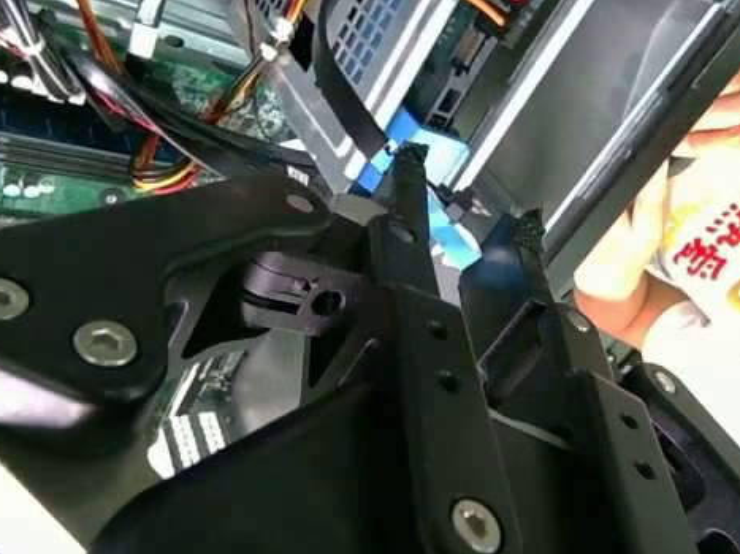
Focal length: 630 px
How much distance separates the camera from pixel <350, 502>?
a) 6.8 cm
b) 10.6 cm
a
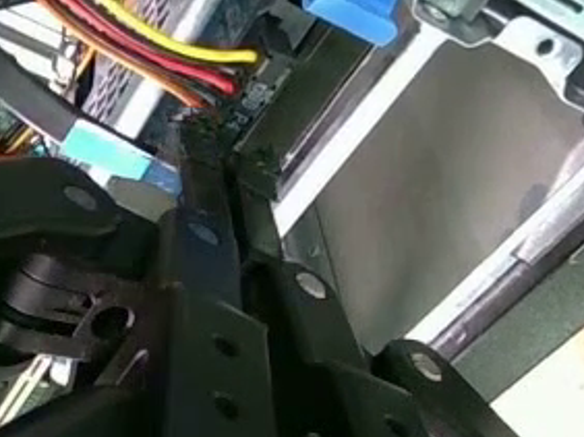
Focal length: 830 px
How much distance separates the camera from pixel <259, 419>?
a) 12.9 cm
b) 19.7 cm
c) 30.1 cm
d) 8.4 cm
d
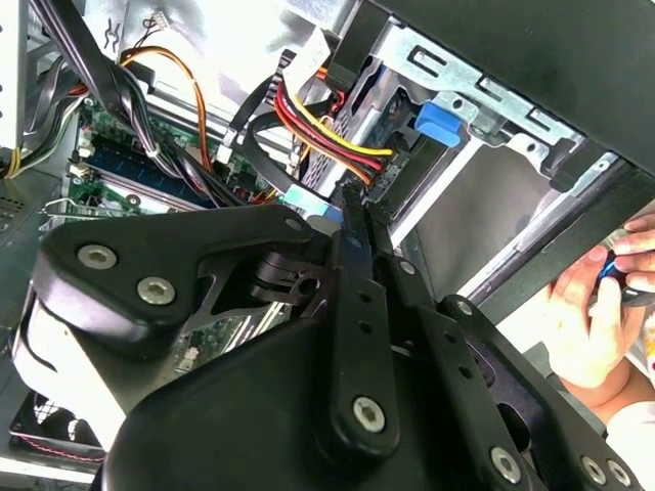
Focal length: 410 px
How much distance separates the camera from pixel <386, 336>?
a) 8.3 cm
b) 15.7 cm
a
